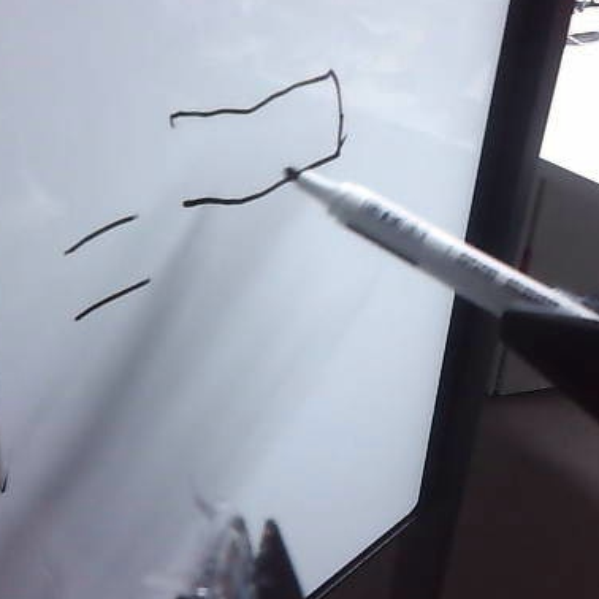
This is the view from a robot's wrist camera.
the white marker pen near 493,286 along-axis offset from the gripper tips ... 0.130 meters
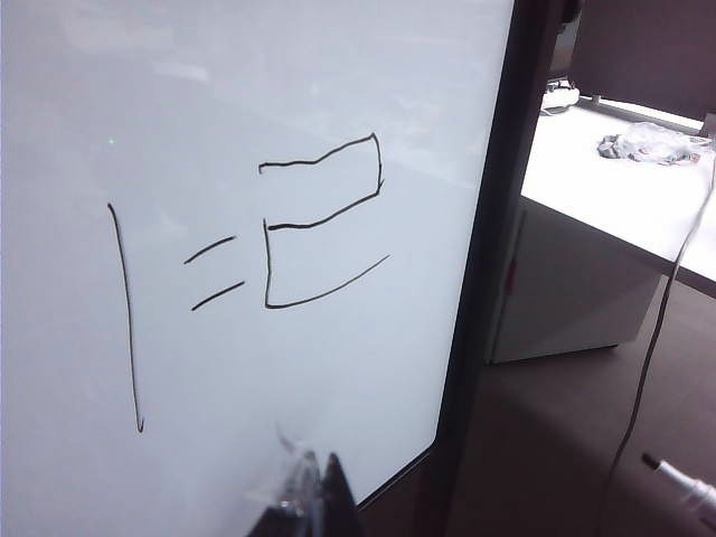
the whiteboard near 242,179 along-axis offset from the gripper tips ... 0.167 meters
